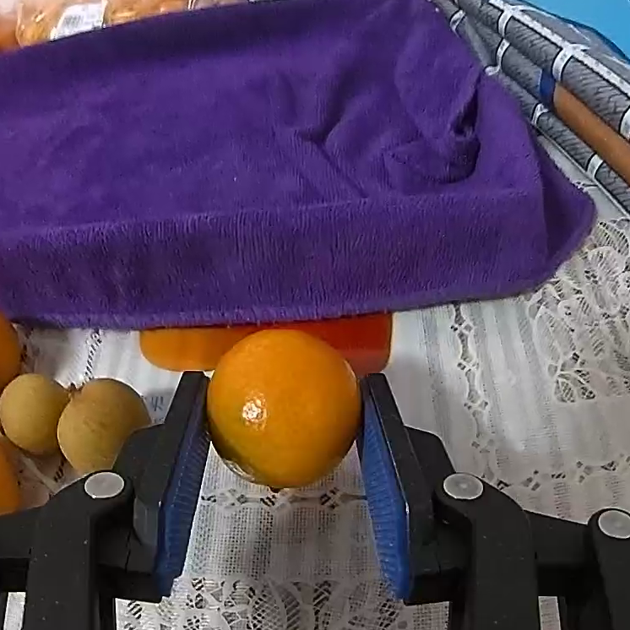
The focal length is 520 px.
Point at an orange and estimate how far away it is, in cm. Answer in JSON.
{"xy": [285, 410], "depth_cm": 10.5}
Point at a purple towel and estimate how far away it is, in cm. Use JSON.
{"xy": [295, 159], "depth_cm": 21.8}
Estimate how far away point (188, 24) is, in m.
0.30
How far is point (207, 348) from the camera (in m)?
0.16
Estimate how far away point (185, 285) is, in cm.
15.8
